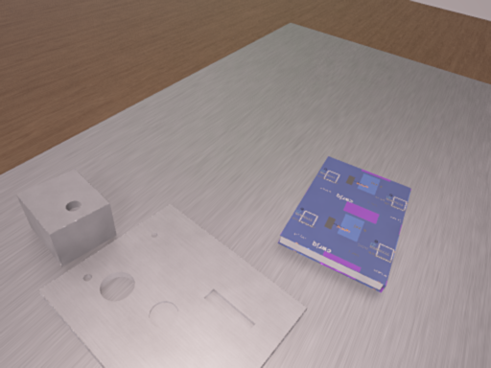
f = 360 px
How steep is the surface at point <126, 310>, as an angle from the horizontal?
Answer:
roughly 0 degrees
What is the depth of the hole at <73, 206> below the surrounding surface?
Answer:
roughly 1 cm
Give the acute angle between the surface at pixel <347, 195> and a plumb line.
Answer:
roughly 90 degrees
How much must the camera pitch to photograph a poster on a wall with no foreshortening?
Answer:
roughly 42 degrees
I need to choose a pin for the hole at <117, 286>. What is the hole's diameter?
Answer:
roughly 3 cm
